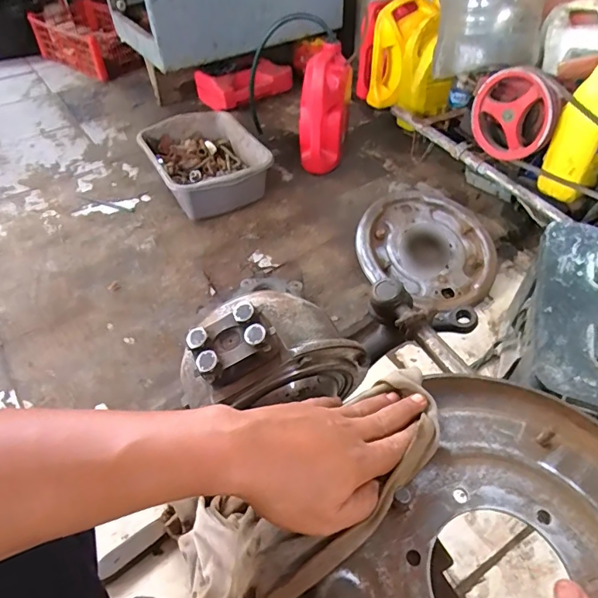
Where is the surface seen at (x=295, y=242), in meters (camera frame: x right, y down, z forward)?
(-0.008, -0.130, 1.049)

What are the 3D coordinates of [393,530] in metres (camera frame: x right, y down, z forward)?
(0.066, 0.162, 0.321)

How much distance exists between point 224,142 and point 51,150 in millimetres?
481

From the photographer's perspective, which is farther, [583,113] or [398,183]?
[398,183]

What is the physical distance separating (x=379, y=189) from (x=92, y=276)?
0.696 meters

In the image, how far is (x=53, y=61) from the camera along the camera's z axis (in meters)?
1.542

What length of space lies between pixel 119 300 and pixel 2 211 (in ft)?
1.318

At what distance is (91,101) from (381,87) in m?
0.899

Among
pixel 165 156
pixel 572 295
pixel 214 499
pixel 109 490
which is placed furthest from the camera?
pixel 165 156

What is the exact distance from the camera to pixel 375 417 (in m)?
0.350

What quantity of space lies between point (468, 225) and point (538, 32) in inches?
17.37

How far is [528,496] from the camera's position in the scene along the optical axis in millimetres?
334

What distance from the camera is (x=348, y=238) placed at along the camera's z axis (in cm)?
103.7

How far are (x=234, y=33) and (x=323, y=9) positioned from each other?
0.843ft

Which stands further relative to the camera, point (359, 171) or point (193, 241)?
point (359, 171)

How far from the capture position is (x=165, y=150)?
117.4 centimetres

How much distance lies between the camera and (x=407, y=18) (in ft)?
3.905

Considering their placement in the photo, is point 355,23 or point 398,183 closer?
point 398,183

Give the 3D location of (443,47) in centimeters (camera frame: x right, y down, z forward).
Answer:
(31.6, -55.0, 101.1)

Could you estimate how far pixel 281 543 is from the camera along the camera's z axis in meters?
0.309

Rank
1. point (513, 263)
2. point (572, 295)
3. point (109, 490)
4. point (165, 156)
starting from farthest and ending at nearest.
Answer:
1. point (165, 156)
2. point (513, 263)
3. point (572, 295)
4. point (109, 490)

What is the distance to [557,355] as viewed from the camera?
597 mm

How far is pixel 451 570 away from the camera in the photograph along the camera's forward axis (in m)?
0.626
